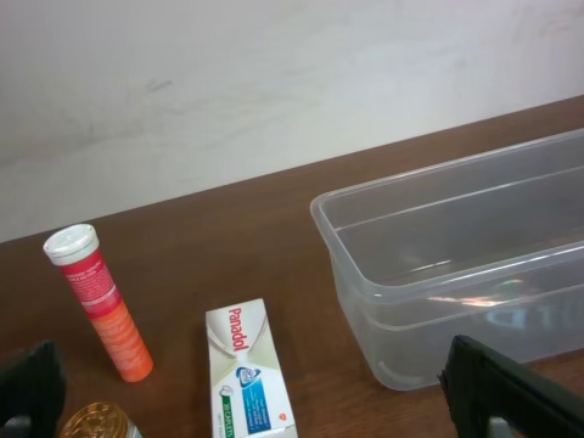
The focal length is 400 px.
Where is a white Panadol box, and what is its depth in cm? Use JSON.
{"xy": [250, 399], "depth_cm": 25.6}
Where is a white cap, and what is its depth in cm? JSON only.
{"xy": [71, 243], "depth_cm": 25.3}
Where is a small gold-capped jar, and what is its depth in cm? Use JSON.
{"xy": [99, 421], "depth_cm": 23.2}
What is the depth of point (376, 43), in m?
0.570
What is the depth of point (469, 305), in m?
0.221
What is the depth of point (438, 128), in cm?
64.7
